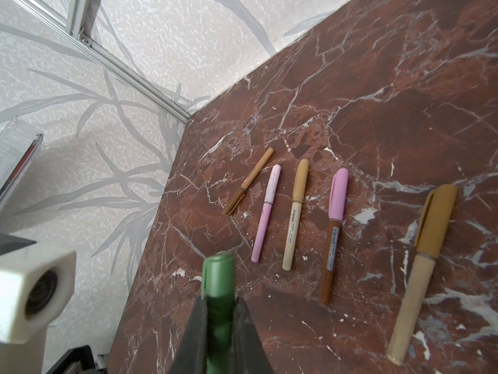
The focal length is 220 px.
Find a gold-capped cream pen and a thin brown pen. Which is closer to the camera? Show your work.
Gold-capped cream pen: at (294, 212), depth ≈ 27.9 cm
Thin brown pen: at (250, 180), depth ≈ 37.5 cm
Depths: 27.9 < 37.5
Answer: gold-capped cream pen
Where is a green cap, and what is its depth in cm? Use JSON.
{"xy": [218, 276], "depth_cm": 8.8}
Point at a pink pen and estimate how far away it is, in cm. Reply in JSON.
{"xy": [265, 212], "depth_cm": 31.7}
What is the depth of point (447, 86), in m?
0.217
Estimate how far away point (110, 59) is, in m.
0.662
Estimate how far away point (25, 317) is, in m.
0.089
